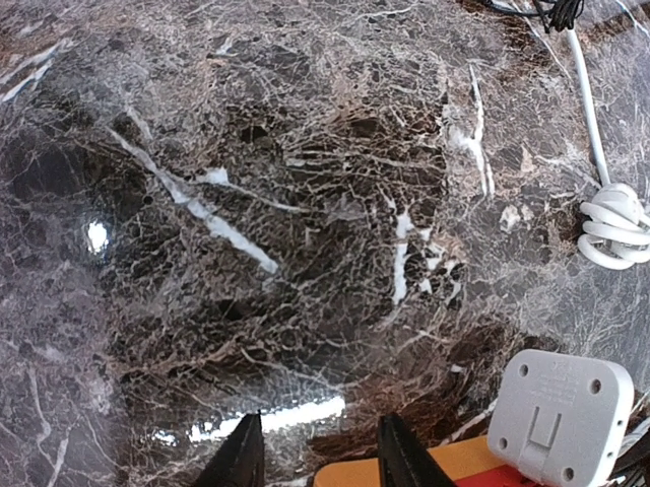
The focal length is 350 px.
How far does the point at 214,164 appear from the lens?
125mm

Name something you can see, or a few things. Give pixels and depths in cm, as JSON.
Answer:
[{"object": "white plug", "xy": [559, 416], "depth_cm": 10.4}]

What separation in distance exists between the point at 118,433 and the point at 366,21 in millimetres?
214

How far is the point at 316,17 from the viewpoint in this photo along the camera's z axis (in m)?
0.13

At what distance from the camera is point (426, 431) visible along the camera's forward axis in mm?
153

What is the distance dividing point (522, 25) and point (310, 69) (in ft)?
0.52

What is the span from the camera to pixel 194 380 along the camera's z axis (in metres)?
0.12

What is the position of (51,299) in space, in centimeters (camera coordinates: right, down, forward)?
(-10.3, 2.1, 10.8)

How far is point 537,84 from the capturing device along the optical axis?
0.564 feet

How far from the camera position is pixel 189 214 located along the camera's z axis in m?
0.12

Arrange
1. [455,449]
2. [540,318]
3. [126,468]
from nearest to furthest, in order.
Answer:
1. [126,468]
2. [455,449]
3. [540,318]

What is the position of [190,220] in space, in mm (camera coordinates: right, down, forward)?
(-46, -9, 123)

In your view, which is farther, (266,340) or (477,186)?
(477,186)

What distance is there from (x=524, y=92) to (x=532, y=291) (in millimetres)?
117

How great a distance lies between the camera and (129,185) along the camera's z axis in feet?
0.38

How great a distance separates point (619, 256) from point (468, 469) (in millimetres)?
152

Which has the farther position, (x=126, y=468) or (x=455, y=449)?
(x=455, y=449)

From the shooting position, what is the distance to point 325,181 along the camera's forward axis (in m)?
0.14
